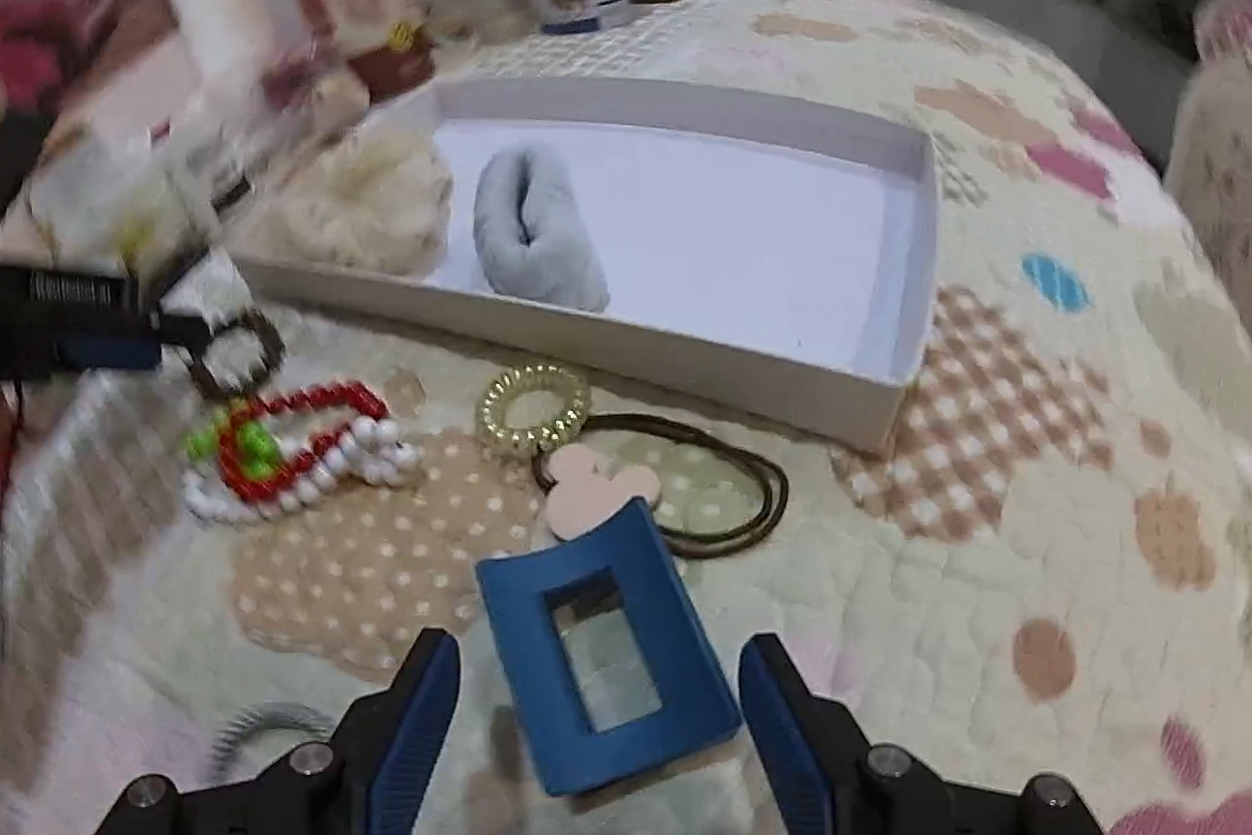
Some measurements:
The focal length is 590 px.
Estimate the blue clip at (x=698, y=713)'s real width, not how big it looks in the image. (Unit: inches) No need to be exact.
Roughly 2 inches
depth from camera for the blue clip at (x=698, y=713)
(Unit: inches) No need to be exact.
Roughly 5 inches
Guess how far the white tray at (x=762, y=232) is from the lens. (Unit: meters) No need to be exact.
Roughly 0.24 meters
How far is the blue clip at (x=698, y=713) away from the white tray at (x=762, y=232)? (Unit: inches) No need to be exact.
Roughly 8 inches
